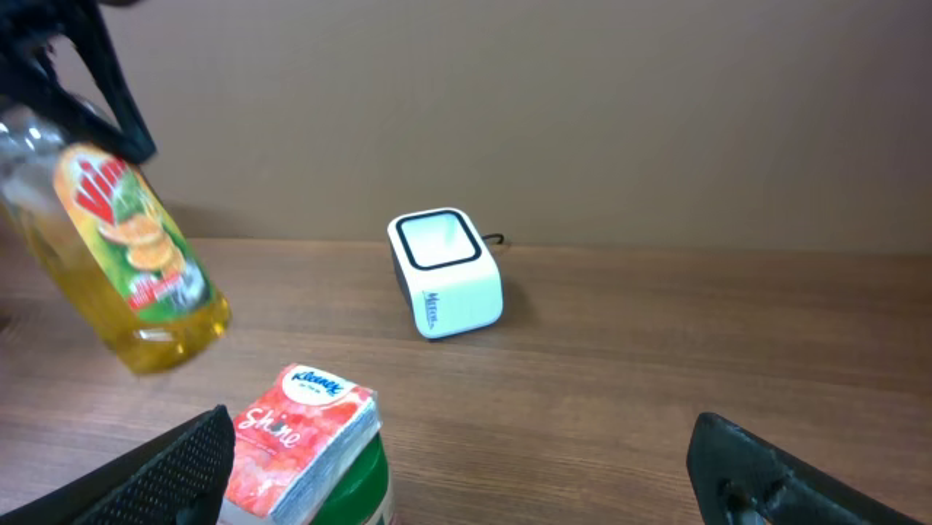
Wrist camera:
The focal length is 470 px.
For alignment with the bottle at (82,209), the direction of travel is left.
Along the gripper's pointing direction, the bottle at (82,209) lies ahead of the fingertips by 128mm.
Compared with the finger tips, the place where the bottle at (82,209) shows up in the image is higher.
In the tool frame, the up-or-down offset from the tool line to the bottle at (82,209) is 5mm up.
